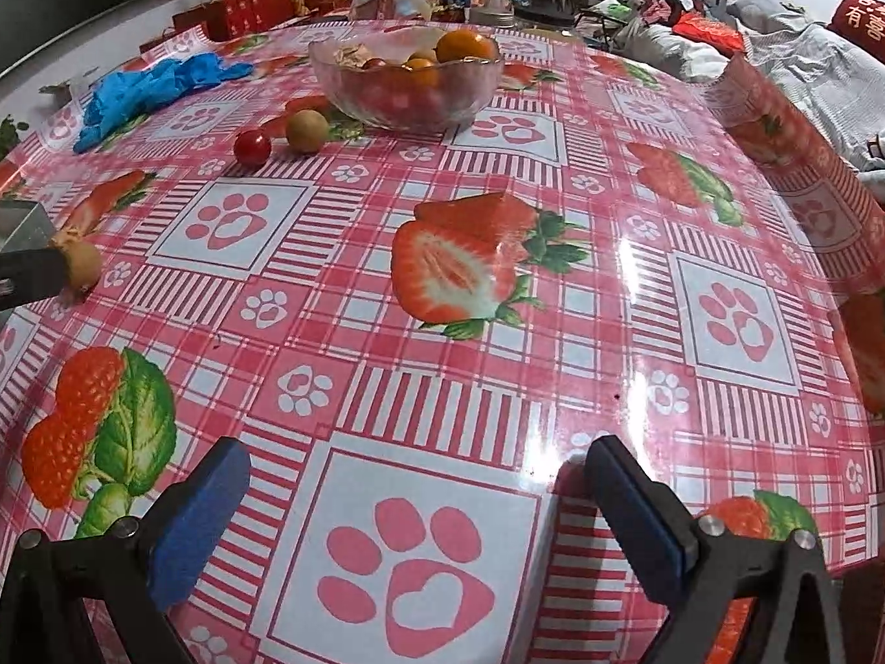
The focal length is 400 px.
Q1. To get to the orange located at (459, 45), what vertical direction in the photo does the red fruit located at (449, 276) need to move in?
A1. up

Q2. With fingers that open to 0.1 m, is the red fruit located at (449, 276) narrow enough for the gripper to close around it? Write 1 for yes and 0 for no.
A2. 1

